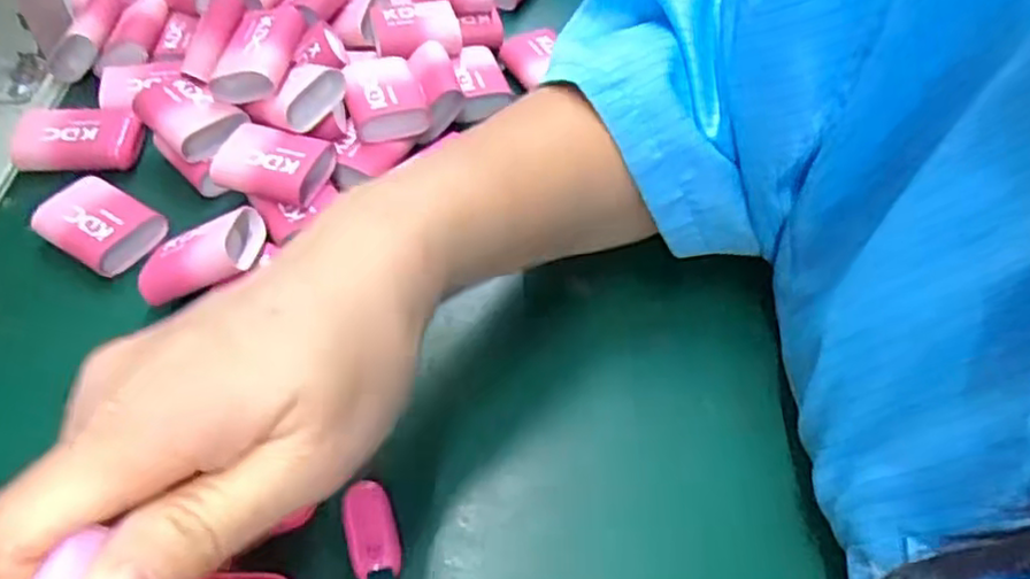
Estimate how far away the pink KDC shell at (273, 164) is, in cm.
32.8
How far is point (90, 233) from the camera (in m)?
0.317
